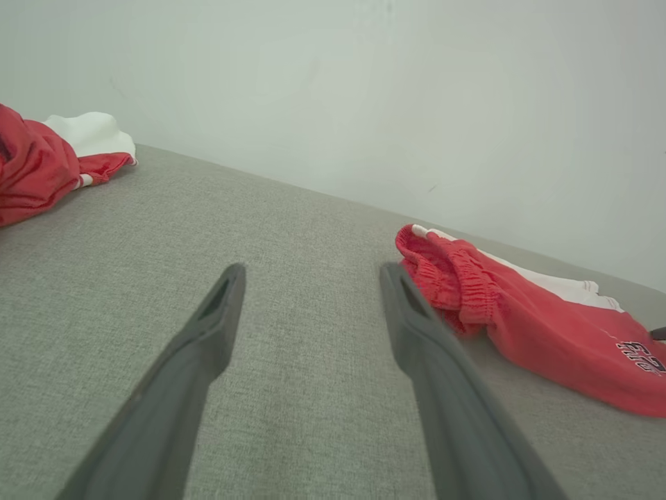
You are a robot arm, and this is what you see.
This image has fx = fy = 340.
**Question:** Depth-wise, which is further back, pixel (463,424) or pixel (37,165)?
**Answer:** Pixel (37,165).

**Question:** What's the additional depth of pixel (510,201) compared with pixel (315,277)?
**Answer:** 382 mm.

**Question:** Pixel (58,253) is how far from the camera?
**Answer:** 230 mm.

**Question:** If you measured straight from pixel (249,474) to pixel (510,201) with a ruler, what would you get?
**Answer:** 663 mm.

**Question:** Report the depth value at pixel (249,474).
**Answer:** 160 mm.

**Question:** Estimate the true distance between pixel (315,277) and pixel (463,424).
**Answer:** 227 mm.

**Question:** Judge whether pixel (12,378) lies more than 80 mm away from the camera.
**Answer:** Yes.

